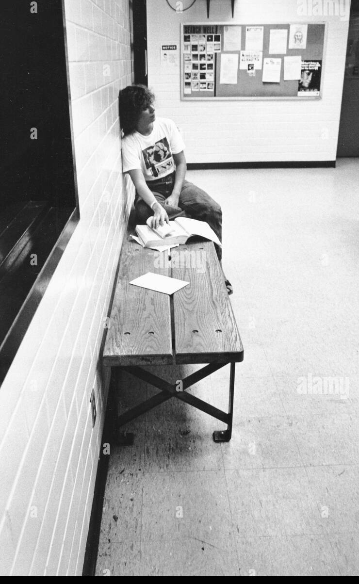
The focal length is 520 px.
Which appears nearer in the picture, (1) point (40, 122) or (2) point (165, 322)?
(1) point (40, 122)

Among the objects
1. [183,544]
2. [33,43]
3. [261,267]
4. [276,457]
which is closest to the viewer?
[33,43]

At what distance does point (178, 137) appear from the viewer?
338 centimetres

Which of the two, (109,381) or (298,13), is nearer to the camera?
(109,381)

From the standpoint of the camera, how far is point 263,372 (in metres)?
2.51

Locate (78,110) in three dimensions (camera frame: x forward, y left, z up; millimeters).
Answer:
(1550, 305, 549)

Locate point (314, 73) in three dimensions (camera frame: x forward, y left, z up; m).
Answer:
(6.79, -1.79, 2.90)

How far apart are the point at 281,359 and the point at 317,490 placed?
87 centimetres

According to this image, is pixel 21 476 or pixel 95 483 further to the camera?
pixel 95 483

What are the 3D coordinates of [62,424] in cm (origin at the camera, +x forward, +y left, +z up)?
(128, 29, -33)

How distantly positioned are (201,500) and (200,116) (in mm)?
5991

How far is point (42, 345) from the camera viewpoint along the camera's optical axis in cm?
111

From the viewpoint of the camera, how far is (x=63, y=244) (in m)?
1.30

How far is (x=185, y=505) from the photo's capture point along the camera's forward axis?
1756mm

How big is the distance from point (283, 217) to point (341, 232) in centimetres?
66

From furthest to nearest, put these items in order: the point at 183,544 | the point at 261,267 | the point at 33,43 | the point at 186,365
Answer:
the point at 261,267 > the point at 186,365 > the point at 183,544 > the point at 33,43

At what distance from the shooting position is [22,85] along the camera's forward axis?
1.28 meters

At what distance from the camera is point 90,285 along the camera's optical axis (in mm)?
1758

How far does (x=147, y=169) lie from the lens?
3.30 meters

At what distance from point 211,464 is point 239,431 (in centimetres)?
23

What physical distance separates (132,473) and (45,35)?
145 cm

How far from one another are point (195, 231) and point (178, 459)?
1328mm

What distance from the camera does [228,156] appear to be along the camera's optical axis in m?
7.12
